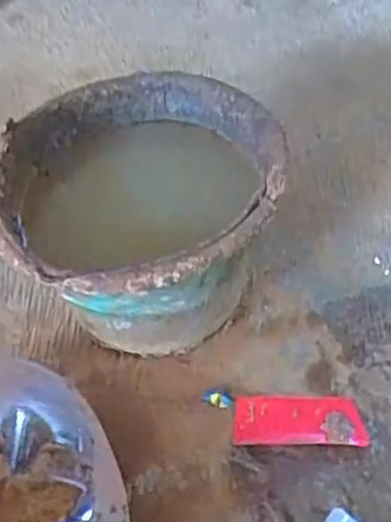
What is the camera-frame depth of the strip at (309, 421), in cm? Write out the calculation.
Edge pixels: (234, 419), (363, 422)
Actual size across the line of sight ≈ 11.1 cm
Apparent size = sqrt((363 - 234)^2 + (422 - 419)^2) = 129 px
Focal length ≈ 750 px
Depth = focal length * actual size / apparent size = 750 * 11.1 / 129 = 64.5 cm
